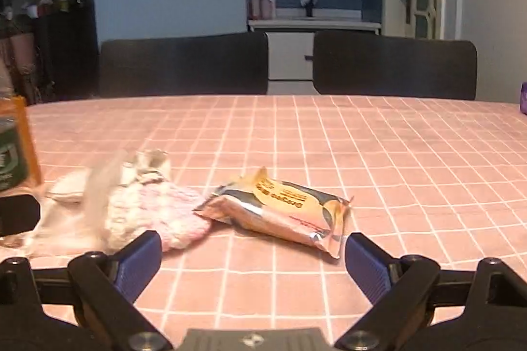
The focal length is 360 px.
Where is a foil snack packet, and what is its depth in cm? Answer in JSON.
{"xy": [284, 210], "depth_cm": 30.5}
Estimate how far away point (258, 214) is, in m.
0.301
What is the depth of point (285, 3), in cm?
239.4
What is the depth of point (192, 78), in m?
0.786
